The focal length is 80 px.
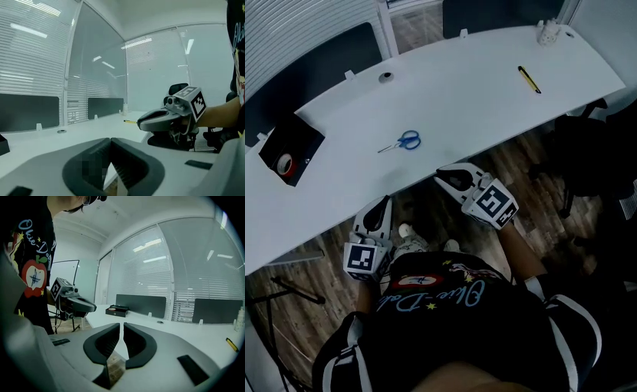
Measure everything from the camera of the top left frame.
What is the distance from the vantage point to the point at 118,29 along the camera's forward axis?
1.482 meters

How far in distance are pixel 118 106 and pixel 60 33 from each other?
4.053ft

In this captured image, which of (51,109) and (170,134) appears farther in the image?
(51,109)

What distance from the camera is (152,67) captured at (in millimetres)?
1508

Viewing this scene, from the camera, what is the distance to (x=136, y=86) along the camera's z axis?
164.8cm

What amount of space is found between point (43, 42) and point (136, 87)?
5.082ft

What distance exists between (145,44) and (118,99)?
127.3cm

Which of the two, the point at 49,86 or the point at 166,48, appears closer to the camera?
the point at 49,86

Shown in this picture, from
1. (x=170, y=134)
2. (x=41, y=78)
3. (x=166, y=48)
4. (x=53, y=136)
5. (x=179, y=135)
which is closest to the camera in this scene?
(x=179, y=135)

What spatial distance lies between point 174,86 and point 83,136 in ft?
4.668

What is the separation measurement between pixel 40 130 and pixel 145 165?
695mm

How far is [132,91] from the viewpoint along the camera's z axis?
1691mm

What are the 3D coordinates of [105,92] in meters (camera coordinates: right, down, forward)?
(-0.226, -0.075, 1.101)

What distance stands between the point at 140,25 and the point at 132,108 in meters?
1.877

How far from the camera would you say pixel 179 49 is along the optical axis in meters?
1.267

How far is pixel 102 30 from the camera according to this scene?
1.058 meters

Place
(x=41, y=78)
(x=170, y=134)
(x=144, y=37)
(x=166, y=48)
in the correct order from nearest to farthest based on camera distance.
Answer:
(x=170, y=134) → (x=41, y=78) → (x=166, y=48) → (x=144, y=37)

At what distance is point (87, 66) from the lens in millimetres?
832

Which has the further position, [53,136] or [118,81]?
[118,81]

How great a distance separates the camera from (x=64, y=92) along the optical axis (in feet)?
1.978

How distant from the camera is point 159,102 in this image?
1455 millimetres

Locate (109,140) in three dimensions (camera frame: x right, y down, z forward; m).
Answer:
(-0.016, 0.056, 0.102)

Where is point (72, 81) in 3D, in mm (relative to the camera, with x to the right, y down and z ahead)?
(-458, -153, 674)
